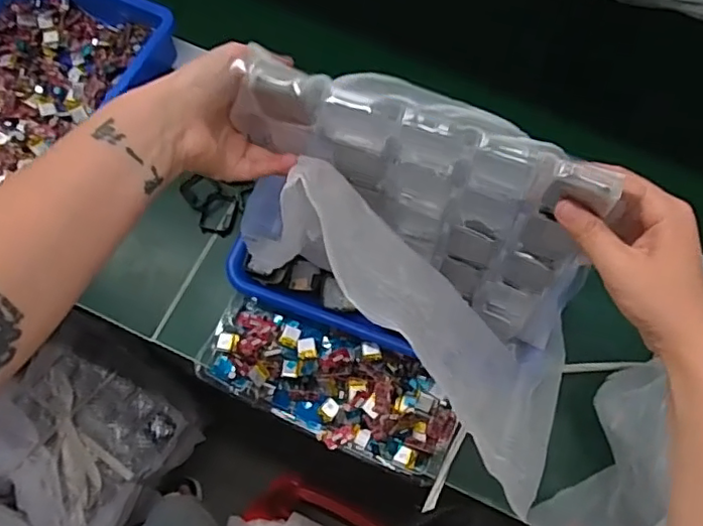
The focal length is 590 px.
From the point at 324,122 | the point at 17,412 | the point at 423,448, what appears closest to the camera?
the point at 324,122

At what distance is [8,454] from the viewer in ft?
3.886

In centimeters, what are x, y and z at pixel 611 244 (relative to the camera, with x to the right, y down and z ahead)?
(15.4, -1.1, 34.1)

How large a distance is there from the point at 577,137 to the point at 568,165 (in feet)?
2.438

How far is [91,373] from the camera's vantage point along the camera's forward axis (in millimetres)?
1131

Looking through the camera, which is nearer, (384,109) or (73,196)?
(73,196)

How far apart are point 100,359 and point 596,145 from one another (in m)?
1.001

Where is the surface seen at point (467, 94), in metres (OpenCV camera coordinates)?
(0.210, -0.302, 1.062)

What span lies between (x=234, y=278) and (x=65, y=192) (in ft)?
0.972

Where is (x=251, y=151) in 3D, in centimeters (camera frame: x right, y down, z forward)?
(-7.2, -8.1, 44.1)

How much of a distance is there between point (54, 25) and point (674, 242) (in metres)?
0.724

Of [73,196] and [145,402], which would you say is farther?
[145,402]

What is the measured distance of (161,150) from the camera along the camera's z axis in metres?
0.355

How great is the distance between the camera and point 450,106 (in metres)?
0.346

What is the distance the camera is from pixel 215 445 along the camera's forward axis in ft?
4.156

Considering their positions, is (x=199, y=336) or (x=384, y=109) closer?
(x=384, y=109)

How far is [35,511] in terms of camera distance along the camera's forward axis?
3.548ft

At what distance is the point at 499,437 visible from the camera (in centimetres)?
42.3

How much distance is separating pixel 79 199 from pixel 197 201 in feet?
1.186

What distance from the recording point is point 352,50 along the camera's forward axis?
3.310 feet

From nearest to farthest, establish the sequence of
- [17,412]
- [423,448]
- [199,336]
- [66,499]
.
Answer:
[423,448] < [199,336] < [66,499] < [17,412]

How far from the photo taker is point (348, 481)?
132.6 cm

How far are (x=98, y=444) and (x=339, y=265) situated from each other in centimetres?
88.1
